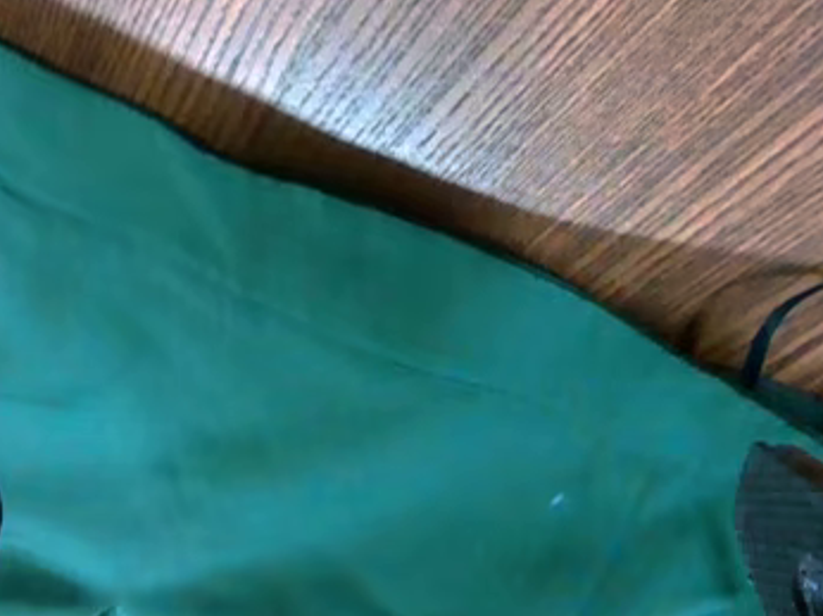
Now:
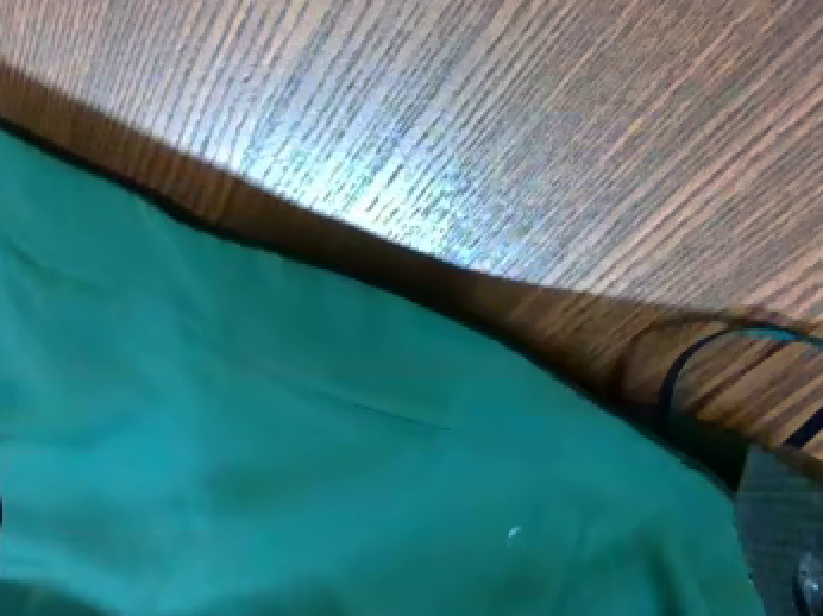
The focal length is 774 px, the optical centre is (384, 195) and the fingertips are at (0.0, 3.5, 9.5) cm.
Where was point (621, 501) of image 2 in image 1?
[687, 468]
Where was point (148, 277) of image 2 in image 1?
[158, 214]
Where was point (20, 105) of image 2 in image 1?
[12, 14]
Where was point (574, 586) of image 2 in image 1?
[624, 557]
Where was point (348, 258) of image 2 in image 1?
[397, 196]
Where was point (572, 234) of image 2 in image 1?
[659, 175]
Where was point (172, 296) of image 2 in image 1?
[185, 237]
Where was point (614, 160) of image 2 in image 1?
[720, 92]
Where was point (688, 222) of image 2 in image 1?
[796, 163]
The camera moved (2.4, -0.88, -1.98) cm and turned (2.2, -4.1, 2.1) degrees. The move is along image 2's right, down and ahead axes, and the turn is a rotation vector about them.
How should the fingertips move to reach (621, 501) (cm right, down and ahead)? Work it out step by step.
Same point in image 1: (687, 468)
Lens distortion: small
Without the rotation = (687, 468) rotated by (-2.2, 4.1, -2.1) degrees = (769, 498)
Shift in x = 769 - 621 = 148 px
Pixels from centre = 769 - 384 = 385 px
Depth = (focal length * move right - pixels from centre * move ahead) / shift = (774 * 2.4 - 385 * (-1.98)) / 148 = (1857.6 - (-762.3)) / 148 = 2619.9 / 148 = 17.7 cm
Right of the camera = (x - centre x) * depth / focal length = (621 - 384) * 17.7 / 774 = 5.4 cm
Down from the camera = (y - centre y) * depth / focal length = (501 - 195) * 17.7 / 774 = 7.0 cm
From the fingertips = (right, down, depth) - fingertips = (5.4, 7.0, 17.7) - (0.0, 3.5, 9.5) = (5.4, 3.5, 8.2) cm
Would closing now pinch that exact spot? no
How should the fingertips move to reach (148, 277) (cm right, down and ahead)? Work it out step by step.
Same point in image 1: (158, 214)
Lens distortion: small
Without the rotation = (158, 214) rotated by (-2.2, 4.1, -2.1) degrees = (218, 250)
Shift in x = 218 - 148 = 70 px
Pixels from centre = 218 - 384 = -166 px
Depth = (focal length * move right - pixels from centre * move ahead) / shift = (774 * 2.4 - (-166) * (-1.98)) / 70 = (1857.6 - 328.68) / 70 = 1528.92 / 70 = 21.8 cm
Right of the camera = (x - centre x) * depth / focal length = (148 - 384) * 21.8 / 774 = -6.6 cm
Down from the camera = (y - centre y) * depth / focal length = (277 - 195) * 21.8 / 774 = 2.3 cm
From the fingertips = (right, down, depth) - fingertips = (-6.6, 2.3, 21.8) - (0.0, 3.5, 9.5) = (-6.6, -1.2, 12.3) cm
Would closing now pinch that exact spot? no
